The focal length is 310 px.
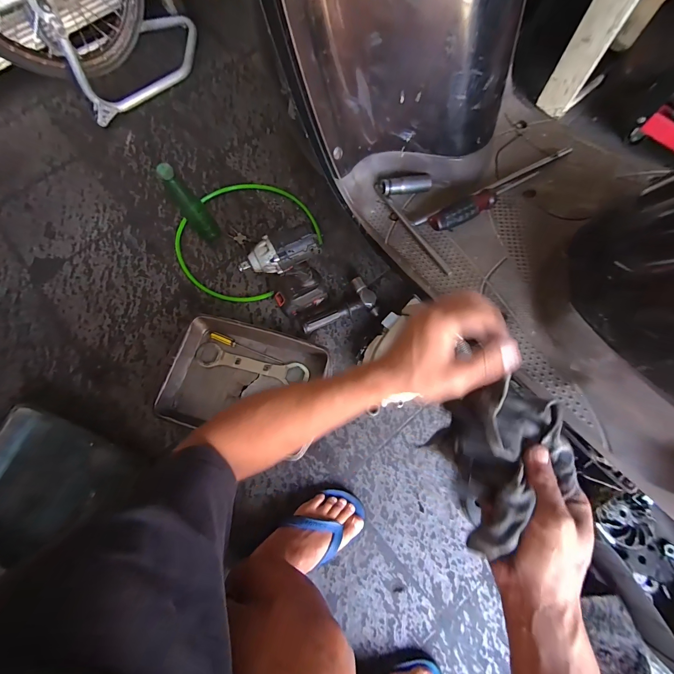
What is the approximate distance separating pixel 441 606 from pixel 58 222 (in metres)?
1.262

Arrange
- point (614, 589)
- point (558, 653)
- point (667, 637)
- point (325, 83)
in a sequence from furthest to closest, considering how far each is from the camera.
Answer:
point (614, 589)
point (667, 637)
point (325, 83)
point (558, 653)

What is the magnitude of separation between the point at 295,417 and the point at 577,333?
316mm

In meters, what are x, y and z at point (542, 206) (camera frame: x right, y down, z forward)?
(0.308, -0.196, 0.460)

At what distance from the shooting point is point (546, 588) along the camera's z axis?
0.239 meters

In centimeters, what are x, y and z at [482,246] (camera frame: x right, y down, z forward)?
(21.1, -13.2, 44.7)

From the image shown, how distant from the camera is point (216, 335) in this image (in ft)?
2.362

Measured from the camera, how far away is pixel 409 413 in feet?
2.177

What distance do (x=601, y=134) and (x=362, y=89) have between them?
2.862ft

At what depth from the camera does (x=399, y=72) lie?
0.379m

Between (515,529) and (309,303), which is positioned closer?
(515,529)

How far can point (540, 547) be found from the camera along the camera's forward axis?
242 millimetres

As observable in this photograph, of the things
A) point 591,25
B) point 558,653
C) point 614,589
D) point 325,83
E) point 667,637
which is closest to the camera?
point 558,653

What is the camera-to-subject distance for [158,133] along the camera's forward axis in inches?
35.66

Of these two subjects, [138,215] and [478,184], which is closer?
[478,184]

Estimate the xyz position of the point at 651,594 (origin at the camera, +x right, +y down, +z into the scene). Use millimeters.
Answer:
(549, 450, 537)

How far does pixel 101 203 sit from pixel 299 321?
0.650 metres

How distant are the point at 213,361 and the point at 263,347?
0.120 metres

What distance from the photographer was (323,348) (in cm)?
66.6

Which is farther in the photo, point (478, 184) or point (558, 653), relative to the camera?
point (478, 184)

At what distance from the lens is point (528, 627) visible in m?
0.244

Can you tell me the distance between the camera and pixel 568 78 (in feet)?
2.592

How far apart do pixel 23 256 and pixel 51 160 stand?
31.7 centimetres
